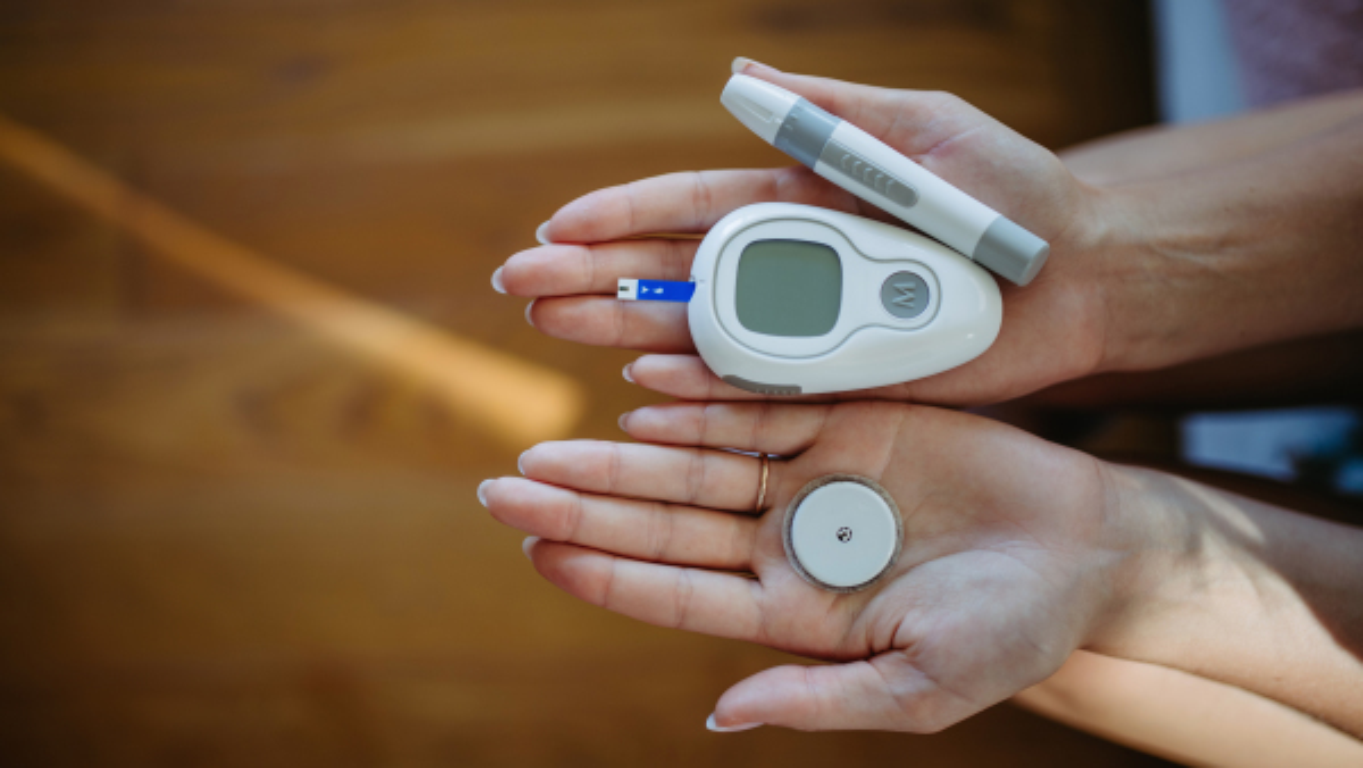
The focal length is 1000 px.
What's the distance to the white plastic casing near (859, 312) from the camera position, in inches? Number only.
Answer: 11.2
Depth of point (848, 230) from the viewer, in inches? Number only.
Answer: 11.3
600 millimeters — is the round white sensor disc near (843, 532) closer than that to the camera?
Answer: yes
